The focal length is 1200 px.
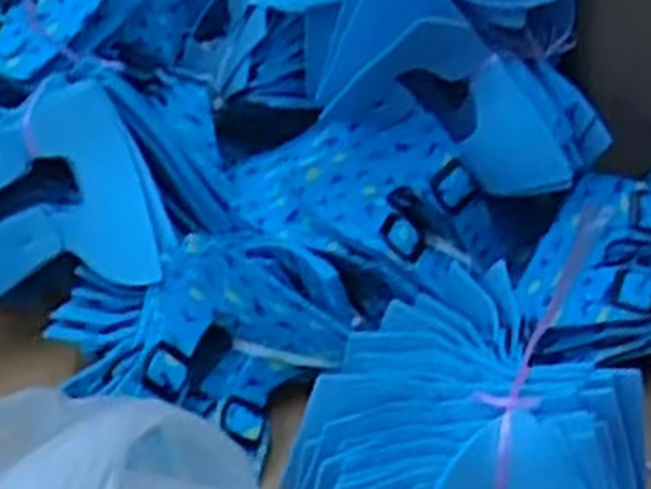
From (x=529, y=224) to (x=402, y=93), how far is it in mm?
129

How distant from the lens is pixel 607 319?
2.503ft

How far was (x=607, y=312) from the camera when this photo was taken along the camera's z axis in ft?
2.502

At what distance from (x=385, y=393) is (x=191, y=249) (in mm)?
169

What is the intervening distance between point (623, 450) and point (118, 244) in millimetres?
380

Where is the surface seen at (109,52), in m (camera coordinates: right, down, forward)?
(-0.152, -0.135, 0.854)

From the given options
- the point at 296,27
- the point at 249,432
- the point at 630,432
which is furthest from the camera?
the point at 296,27

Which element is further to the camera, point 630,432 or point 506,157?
point 506,157

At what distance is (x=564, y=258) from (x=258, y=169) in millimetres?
228

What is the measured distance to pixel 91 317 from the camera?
791mm

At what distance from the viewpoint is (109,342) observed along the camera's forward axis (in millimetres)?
756

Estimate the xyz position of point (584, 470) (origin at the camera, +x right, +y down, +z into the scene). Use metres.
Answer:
(0.131, 0.114, 0.600)

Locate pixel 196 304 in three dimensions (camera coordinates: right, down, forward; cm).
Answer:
(-8.0, 3.8, 74.7)

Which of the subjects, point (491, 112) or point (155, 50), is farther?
point (155, 50)

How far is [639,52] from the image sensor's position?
83.9cm

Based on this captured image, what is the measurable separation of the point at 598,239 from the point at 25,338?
439mm

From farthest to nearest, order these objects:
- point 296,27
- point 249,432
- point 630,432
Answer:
point 296,27 → point 249,432 → point 630,432

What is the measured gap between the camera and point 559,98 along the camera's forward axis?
2.600 ft

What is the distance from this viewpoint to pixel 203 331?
0.757 metres

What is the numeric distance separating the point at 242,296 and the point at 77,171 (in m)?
0.150

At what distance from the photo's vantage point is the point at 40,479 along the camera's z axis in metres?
0.522

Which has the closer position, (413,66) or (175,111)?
(413,66)

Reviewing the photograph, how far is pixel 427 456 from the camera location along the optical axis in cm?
60.8
